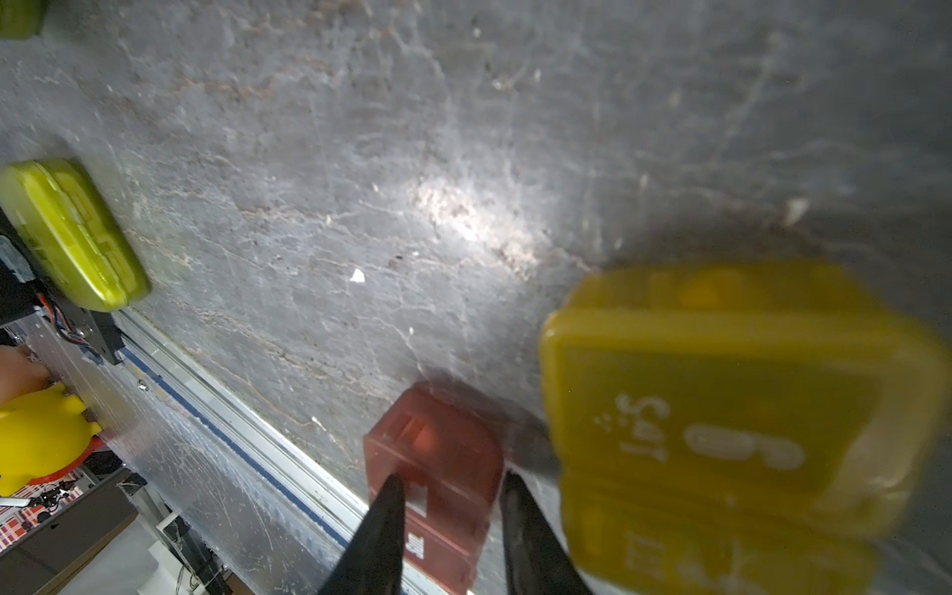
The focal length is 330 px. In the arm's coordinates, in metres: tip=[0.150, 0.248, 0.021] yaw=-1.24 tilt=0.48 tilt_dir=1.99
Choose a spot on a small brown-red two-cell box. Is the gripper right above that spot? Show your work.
Small brown-red two-cell box: pixel (431, 443)
Where the gripper would land: (461, 488)
Offset right in the image ≈ -0.011 m
Offset up in the image ≈ 0.009 m
Image right, in the arm's axes = (cos(yaw), sin(yaw)) = (cos(-1.24), sin(-1.24)) = (0.325, -0.946)
Image up, in the arm's axes = (-sin(yaw), cos(yaw)) = (0.946, 0.325)
Move = offset right · image right + offset up · image up = -0.011 · (0.325, -0.946) + 0.009 · (0.946, 0.325) = (0.005, 0.013) m
Target = tip + move = (0.150, 0.248) + (0.005, 0.013) = (0.155, 0.261) m
Distance to move = √(0.005² + 0.013²) = 0.014 m
Lined up (within 0.02 m)? 0.014 < 0.02, so yes
